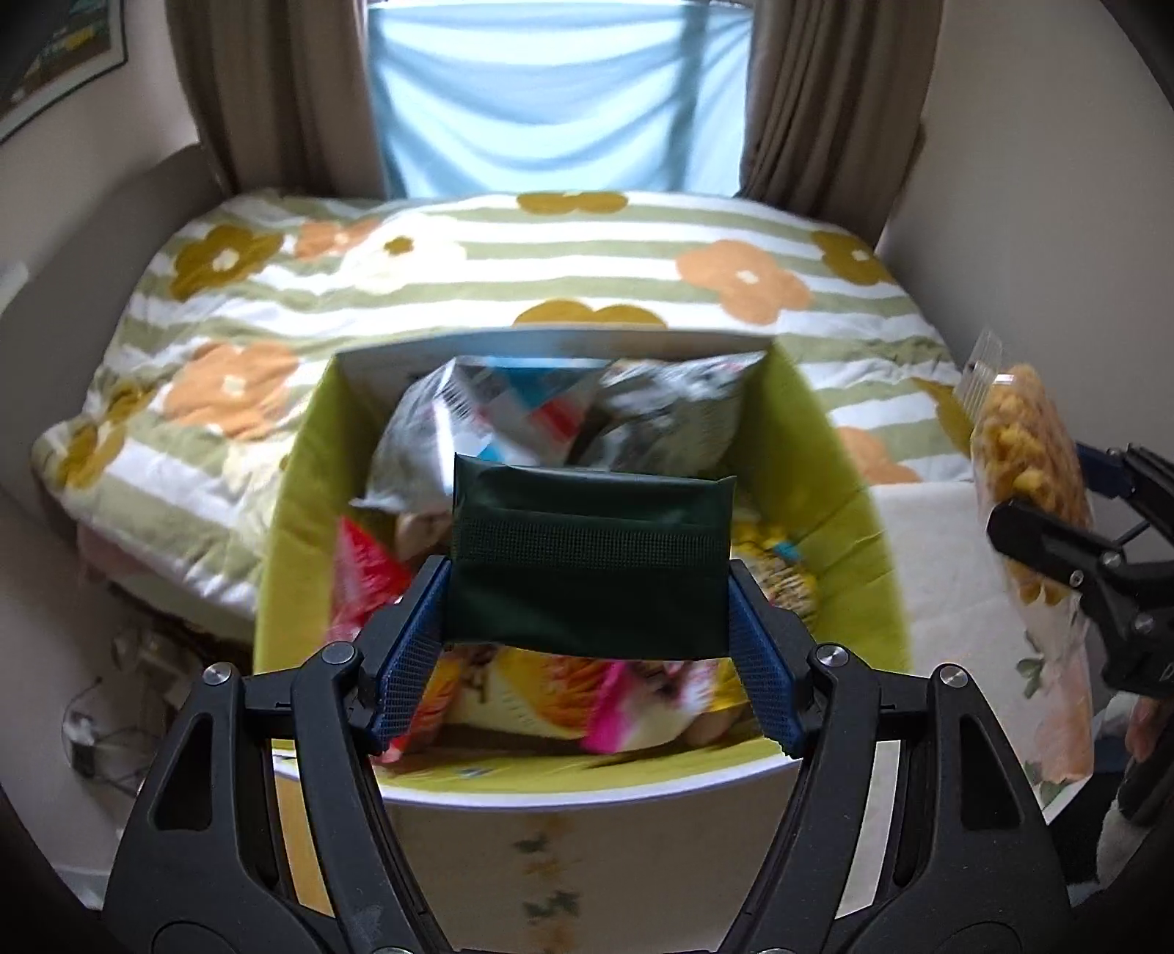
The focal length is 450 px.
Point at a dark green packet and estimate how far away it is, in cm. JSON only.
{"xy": [569, 561], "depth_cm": 11.2}
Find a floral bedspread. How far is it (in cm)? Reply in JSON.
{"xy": [687, 269], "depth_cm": 84.8}
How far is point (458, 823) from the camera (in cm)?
19.8
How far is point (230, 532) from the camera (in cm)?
47.6
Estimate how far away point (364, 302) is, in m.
0.767
